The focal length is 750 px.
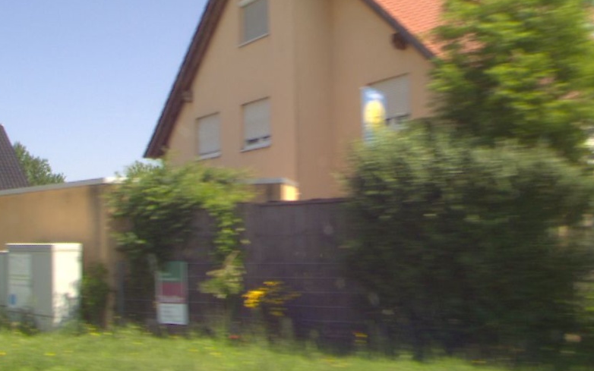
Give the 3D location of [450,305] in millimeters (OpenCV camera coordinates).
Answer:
(1970, 1493, 9606)

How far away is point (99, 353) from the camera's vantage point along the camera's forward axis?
28.8ft

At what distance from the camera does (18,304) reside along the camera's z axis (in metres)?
13.1

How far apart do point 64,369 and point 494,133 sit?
6.06m

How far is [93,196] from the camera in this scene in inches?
516

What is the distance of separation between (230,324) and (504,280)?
174 inches

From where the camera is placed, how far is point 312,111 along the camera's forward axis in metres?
18.7

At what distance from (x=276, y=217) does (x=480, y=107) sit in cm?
329

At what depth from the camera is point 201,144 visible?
2254cm

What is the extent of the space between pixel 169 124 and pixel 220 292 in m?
13.1

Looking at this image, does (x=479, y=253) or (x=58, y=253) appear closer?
(x=479, y=253)

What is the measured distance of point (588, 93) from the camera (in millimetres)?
9443

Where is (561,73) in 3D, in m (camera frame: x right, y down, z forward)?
(3.43, -1.38, 10.05)

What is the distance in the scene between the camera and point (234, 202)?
460 inches

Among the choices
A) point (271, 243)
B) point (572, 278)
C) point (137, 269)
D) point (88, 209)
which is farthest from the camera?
point (88, 209)

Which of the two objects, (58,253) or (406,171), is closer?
(406,171)

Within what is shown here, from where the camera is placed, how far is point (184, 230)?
12.0 metres

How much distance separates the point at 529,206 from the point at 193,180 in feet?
18.2

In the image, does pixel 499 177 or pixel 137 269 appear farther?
pixel 137 269

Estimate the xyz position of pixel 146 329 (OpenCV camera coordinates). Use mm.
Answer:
(-2431, 2235, 11768)

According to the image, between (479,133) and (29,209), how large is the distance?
8935 mm

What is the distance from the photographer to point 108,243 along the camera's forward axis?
12751mm

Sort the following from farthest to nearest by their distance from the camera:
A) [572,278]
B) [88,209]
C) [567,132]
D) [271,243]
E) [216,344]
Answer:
1. [88,209]
2. [271,243]
3. [216,344]
4. [567,132]
5. [572,278]
